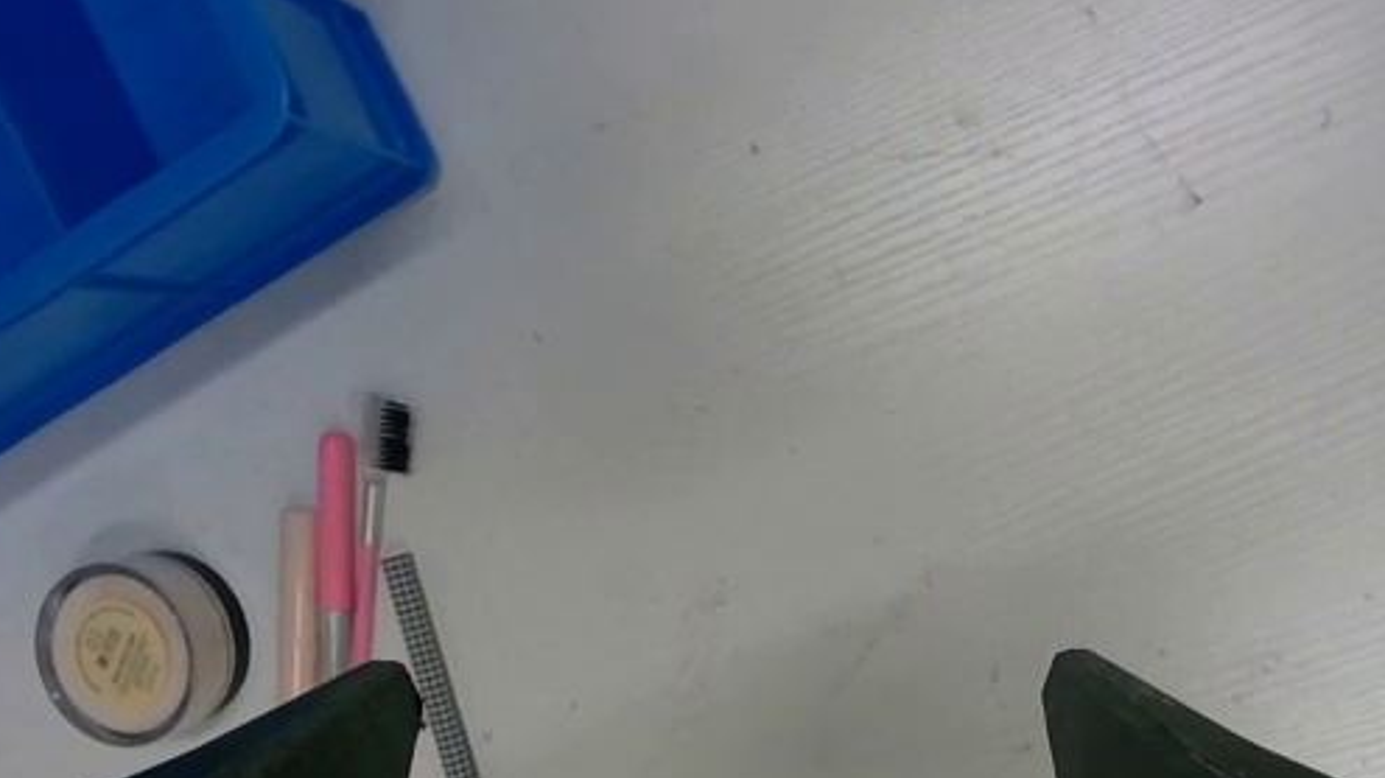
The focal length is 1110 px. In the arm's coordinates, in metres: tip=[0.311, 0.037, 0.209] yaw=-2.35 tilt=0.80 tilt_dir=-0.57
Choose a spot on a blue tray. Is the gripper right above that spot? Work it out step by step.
Blue tray: pixel (135, 107)
Where the gripper would land: (885, 542)
Offset right in the picture ≈ -0.231 m
Offset up in the picture ≈ 0.137 m
Picture right, in the arm's axes = (cos(yaw), sin(yaw)) = (cos(-2.35), sin(-2.35)) = (-0.703, -0.711)
Picture up, in the arm's axes = (-sin(yaw), cos(yaw)) = (0.711, -0.703)
Move = offset right · picture right + offset up · picture up = -0.231 · (-0.703, -0.711) + 0.137 · (0.711, -0.703) = (0.260, 0.068) m
New position = tip + move = (0.311, 0.037) + (0.260, 0.068) = (0.571, 0.105) m
Distance to move = √(0.260² + 0.068²) = 0.269 m
Lined up (within 0.02 m)? 0.269 ≥ 0.02, so no
